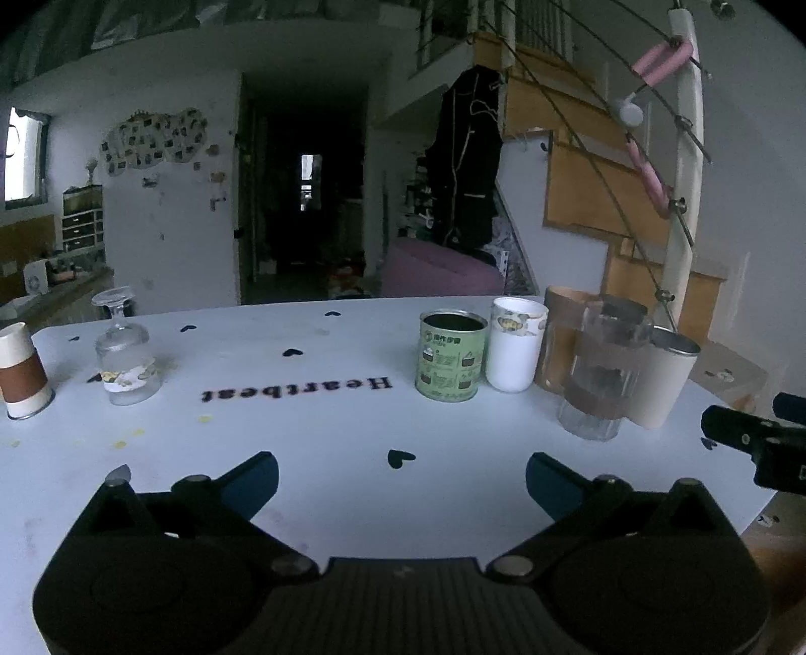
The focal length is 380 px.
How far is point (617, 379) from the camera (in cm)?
30.8
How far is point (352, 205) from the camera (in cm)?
335.7
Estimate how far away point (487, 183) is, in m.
1.002
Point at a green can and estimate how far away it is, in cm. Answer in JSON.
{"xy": [452, 335], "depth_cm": 35.9}
